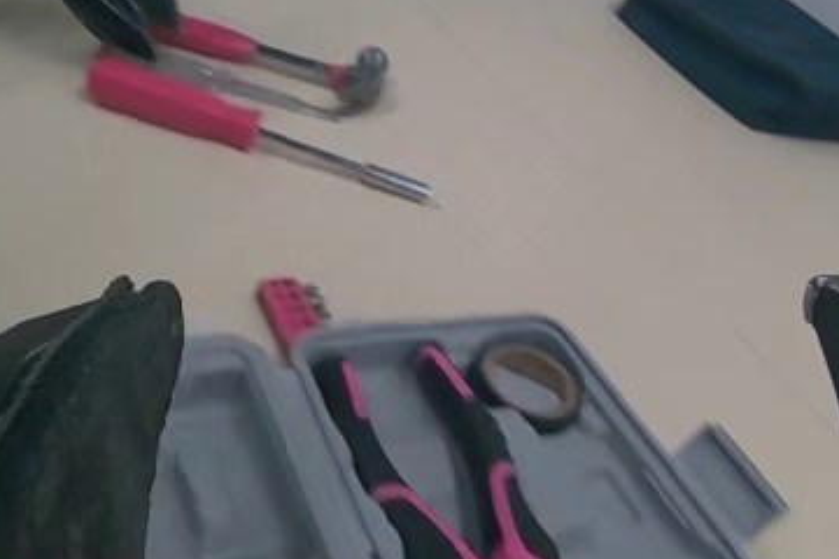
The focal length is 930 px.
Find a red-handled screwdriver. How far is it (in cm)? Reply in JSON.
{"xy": [134, 89], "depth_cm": 44.3}
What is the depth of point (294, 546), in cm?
26.4
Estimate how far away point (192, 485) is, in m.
0.28
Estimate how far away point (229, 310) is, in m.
0.36
